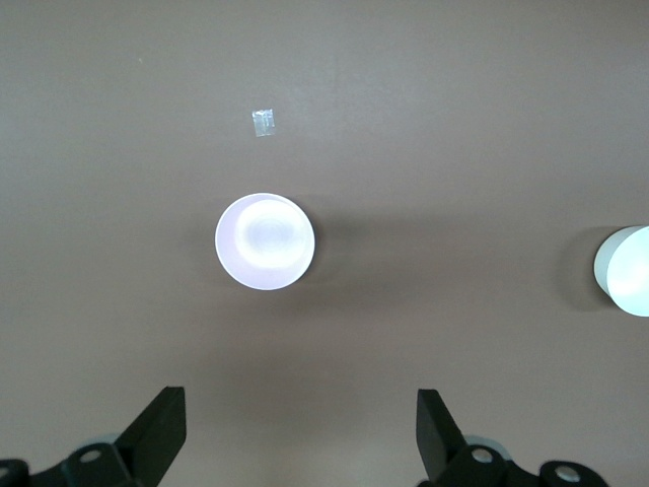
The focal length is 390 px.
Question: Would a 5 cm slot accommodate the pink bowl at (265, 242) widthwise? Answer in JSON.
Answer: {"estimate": false}

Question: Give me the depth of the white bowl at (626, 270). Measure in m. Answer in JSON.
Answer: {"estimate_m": 0.508}

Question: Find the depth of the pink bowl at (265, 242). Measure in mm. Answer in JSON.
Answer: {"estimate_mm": 510}

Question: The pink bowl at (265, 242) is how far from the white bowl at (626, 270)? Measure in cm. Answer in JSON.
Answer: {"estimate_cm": 47.2}

